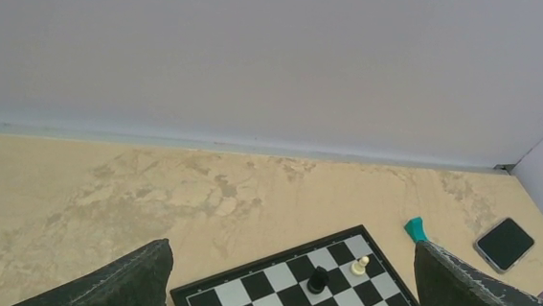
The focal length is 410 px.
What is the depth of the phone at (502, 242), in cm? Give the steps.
Real size ≈ 7.3 cm
Opposite edges: (490, 230), (519, 259)
Size in the image = √((519 - 490)² + (259 - 230)²) = 41 px
Depth = focal length × real size / size in the image = 410 × 7.3 / 41 = 73.0 cm
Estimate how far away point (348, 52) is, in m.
0.645
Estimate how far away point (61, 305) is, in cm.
8.7
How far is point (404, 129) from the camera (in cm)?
81.4
